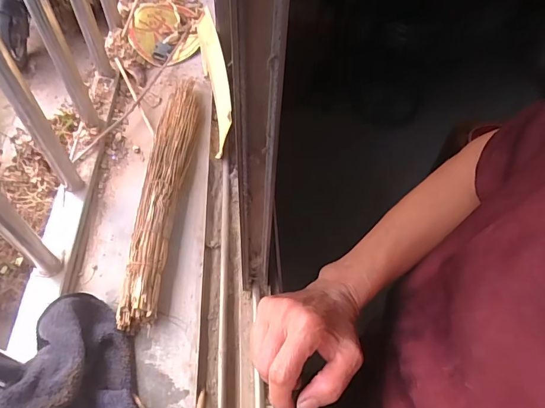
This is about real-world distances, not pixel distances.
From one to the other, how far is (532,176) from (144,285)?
0.345m

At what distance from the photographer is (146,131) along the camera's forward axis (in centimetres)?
55.6

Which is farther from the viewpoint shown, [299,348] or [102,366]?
[102,366]

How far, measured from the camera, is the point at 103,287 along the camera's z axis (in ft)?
1.421

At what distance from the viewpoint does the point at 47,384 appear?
32.9cm

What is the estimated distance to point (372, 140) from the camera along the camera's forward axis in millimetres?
1958

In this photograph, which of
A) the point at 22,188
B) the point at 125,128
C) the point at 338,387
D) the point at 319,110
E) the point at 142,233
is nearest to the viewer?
the point at 338,387

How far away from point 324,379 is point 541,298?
0.163 metres

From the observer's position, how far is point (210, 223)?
1.523 feet

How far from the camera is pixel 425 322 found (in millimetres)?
344

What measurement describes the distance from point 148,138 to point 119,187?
8.4 centimetres

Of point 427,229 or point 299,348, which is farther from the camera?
point 427,229

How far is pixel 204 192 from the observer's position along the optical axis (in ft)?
1.662

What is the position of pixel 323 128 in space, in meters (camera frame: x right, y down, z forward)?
(0.245, -0.361, 1.908)

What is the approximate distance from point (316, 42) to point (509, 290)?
55.10 inches

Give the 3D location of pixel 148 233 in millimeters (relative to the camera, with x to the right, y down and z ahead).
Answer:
(-132, 32, 427)

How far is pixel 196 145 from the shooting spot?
1.726ft

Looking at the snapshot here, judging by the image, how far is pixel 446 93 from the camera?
179.9 centimetres

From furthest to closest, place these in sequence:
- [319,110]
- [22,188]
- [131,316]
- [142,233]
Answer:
[319,110] > [22,188] > [142,233] > [131,316]

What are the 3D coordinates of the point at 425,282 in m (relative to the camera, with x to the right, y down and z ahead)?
(0.140, 0.072, 0.366)

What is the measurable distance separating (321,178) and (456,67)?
31.71 inches

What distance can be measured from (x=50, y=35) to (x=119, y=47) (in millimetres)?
196

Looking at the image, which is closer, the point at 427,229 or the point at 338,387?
the point at 338,387
